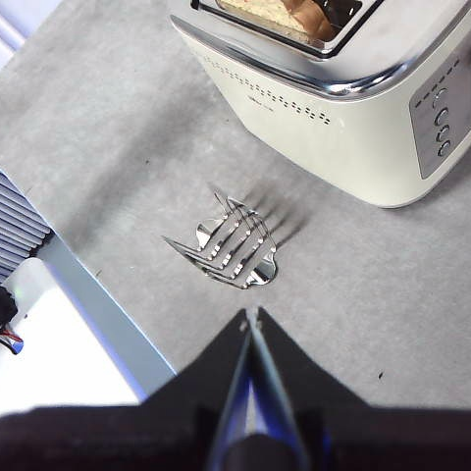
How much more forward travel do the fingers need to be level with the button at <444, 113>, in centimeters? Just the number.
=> 23
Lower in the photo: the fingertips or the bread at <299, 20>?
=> the fingertips
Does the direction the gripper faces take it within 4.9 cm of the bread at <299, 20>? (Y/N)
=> N
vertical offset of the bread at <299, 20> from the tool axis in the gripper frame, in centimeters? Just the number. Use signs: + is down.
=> -10
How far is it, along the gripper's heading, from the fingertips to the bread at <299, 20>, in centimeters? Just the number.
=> 22
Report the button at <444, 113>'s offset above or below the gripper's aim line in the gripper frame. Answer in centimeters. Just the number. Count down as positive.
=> -4
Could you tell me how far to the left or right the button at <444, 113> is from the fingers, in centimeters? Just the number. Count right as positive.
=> 14
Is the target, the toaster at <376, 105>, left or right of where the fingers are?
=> right
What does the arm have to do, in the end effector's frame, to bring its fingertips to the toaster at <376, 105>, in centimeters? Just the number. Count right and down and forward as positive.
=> 8, -5, 19
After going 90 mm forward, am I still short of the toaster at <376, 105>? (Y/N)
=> Y
